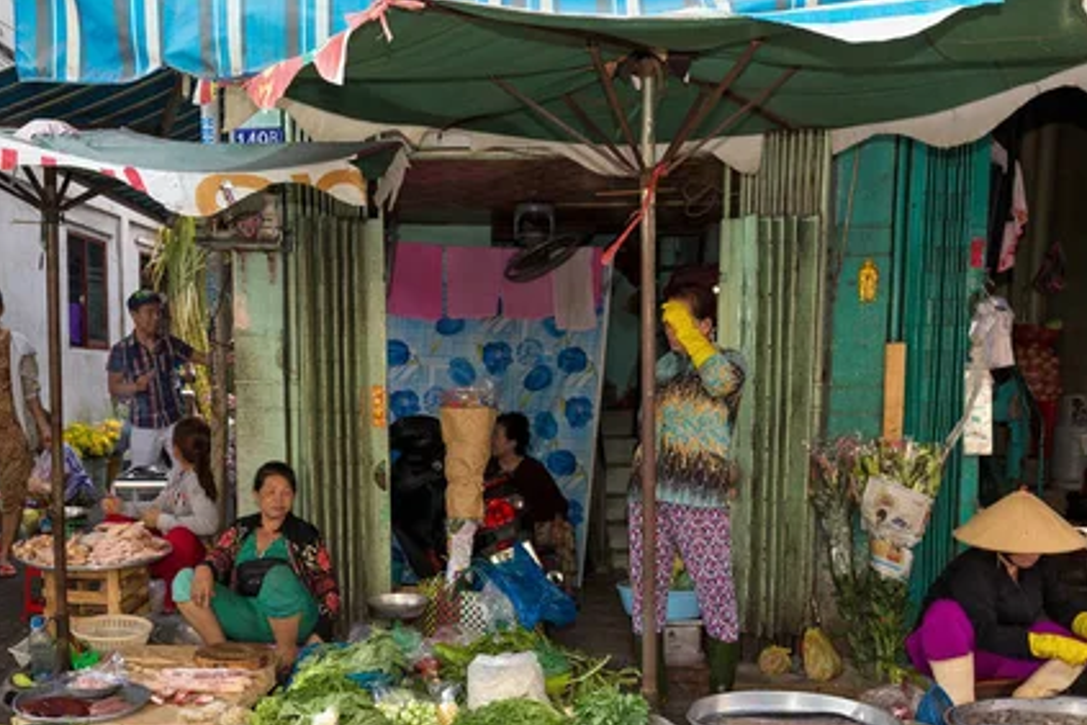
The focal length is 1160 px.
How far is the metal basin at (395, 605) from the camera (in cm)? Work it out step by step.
Edge pixels: (368, 603), (429, 603)
True size ≈ 35.0 cm
Size in the image = 429 - 368 = 61 px
Distance from the camera = focal length × true size / size in the image = 1160 × 35.0 / 61 = 665.6 cm
